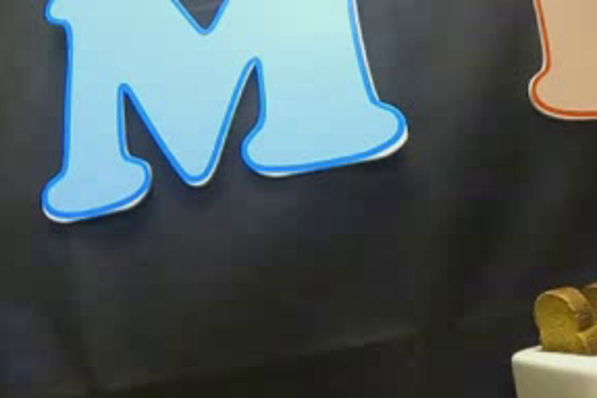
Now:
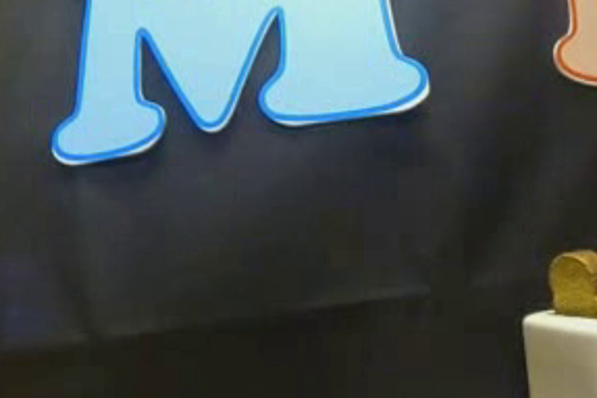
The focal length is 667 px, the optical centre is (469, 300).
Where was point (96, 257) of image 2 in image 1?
[92, 310]
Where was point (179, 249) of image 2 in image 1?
[173, 299]
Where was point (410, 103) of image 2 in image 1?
[390, 148]
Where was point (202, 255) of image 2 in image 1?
[196, 305]
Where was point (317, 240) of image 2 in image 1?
[306, 286]
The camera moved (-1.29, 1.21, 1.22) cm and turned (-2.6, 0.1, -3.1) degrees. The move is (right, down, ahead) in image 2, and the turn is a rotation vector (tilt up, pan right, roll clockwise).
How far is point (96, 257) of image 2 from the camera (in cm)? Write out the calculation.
Same point in image 1: (92, 310)
Lens distortion: too large to triangulate
Depth by eye ~ 58.8 cm
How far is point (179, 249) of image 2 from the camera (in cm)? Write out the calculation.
Same point in image 1: (173, 299)
Lens distortion: too large to triangulate
Depth by eye ~ 60.3 cm
